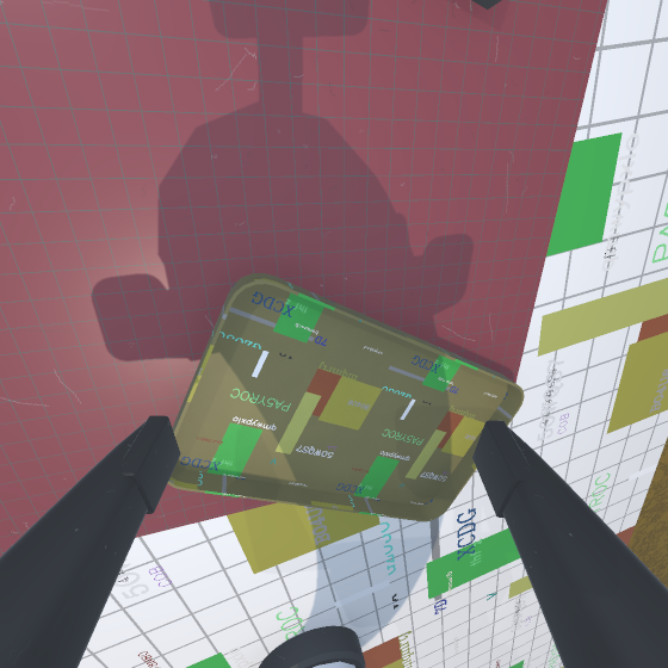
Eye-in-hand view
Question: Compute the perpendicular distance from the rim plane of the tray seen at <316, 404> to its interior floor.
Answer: 1.2 cm

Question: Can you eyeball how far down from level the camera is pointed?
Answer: 62 degrees

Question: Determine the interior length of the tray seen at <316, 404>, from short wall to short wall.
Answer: 18.7 cm

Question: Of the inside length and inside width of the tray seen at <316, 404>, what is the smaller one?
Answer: 11.2 cm

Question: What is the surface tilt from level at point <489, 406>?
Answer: 1 degree

